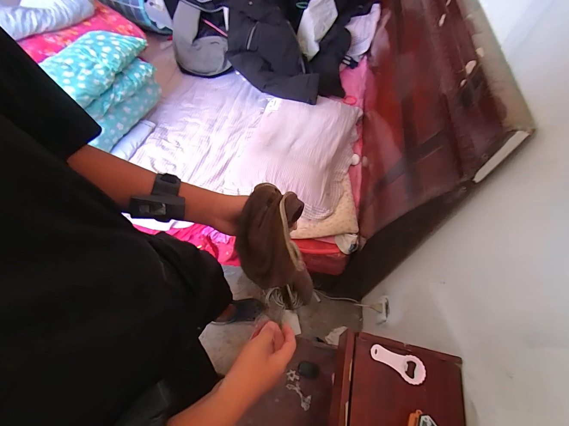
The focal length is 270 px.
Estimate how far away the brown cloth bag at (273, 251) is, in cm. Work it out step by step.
Edges: (272, 184), (285, 303)
Physical size ≈ 20.2 cm
Size in pixels = √((285 - 272)² + (303 - 184)²) = 120 px
Distance from the camera = focal length · physical size / size in pixels = 270 · 20.2 / 120 = 45.5 cm
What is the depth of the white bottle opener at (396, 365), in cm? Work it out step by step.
Edges: (373, 345), (424, 380)
Physical size ≈ 11.9 cm
Size in pixels = √((424 - 373)² + (380 - 345)²) = 62 px
Distance from the camera = focal length · physical size / size in pixels = 270 · 11.9 / 62 = 51.8 cm
